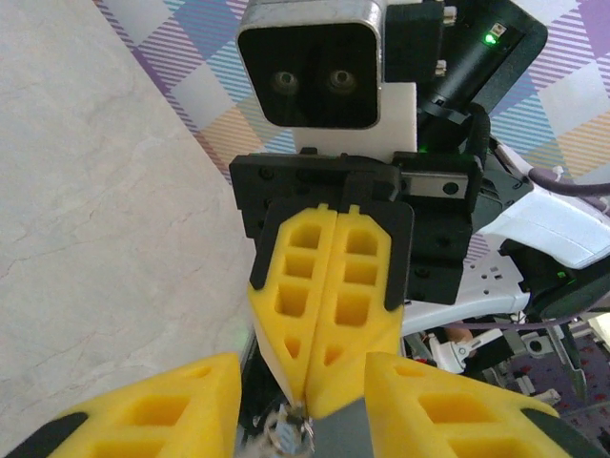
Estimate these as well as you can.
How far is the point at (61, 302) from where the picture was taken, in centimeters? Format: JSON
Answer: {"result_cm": 31}
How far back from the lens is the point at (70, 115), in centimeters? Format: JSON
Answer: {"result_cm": 42}
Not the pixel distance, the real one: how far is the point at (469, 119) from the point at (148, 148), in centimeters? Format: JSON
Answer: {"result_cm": 44}
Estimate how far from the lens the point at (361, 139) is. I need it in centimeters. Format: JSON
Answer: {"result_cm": 16}
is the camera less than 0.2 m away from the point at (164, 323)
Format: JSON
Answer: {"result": false}
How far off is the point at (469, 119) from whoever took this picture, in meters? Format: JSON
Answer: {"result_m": 0.21}
